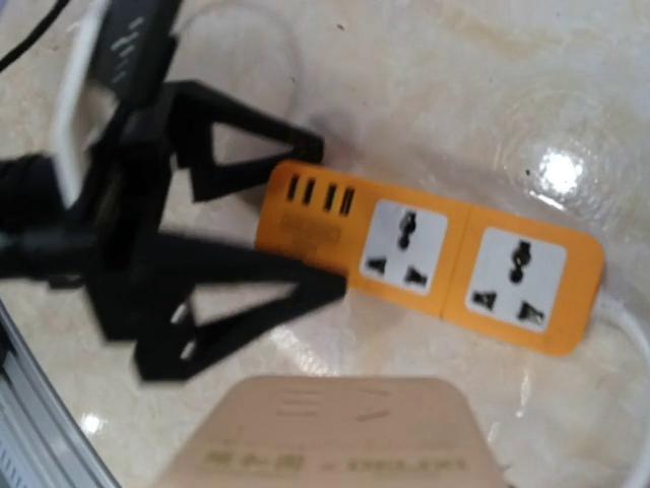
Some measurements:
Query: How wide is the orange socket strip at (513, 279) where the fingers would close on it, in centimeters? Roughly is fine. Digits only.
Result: 5
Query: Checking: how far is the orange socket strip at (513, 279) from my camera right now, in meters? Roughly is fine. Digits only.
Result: 0.20
